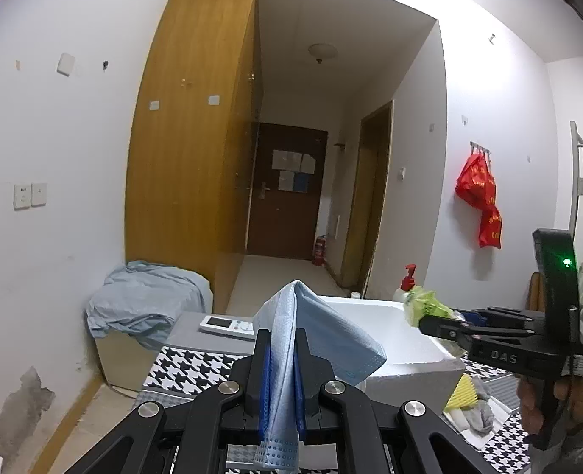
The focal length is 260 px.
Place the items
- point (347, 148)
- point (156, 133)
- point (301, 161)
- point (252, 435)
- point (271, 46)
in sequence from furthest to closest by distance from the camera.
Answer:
1. point (301, 161)
2. point (347, 148)
3. point (271, 46)
4. point (156, 133)
5. point (252, 435)

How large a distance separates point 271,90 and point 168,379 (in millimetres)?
4070

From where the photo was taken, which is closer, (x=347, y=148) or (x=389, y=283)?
(x=389, y=283)

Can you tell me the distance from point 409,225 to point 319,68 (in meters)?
2.17

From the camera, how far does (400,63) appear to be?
1.85 meters

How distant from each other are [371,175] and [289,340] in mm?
2970

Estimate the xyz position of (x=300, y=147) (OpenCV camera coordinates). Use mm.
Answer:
(143, -1381, 3839)

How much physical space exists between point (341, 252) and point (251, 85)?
2.14 metres

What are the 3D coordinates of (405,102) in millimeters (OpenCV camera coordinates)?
(944, -1145, 1827)

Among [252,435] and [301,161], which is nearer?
[252,435]

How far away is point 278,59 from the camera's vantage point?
2.50 m

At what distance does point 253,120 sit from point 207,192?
5.882ft

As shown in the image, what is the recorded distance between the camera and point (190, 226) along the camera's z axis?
139.1 centimetres

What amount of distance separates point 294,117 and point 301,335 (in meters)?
4.10

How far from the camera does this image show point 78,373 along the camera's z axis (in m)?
0.79

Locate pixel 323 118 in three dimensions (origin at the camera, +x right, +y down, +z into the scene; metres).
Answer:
(0.504, -1.860, 3.775)

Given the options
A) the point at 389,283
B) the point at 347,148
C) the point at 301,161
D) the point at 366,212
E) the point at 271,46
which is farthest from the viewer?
the point at 301,161

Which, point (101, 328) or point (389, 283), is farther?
point (389, 283)

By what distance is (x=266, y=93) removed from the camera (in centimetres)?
363.3

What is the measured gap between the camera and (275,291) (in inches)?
107.75

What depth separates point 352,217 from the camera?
295.2cm

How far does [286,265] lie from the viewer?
3764mm

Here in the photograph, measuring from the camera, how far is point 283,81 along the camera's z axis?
3.21 meters
